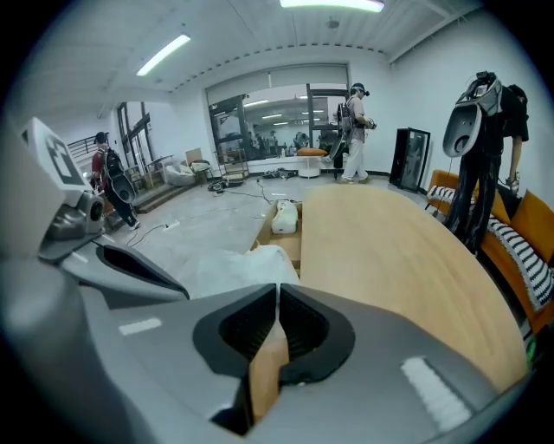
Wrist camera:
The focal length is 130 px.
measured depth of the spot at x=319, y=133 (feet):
8.6
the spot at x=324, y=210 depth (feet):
1.4
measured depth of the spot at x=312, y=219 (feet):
1.2
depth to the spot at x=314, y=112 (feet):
7.8
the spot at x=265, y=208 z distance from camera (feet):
5.0
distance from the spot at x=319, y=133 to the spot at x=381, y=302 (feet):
11.0
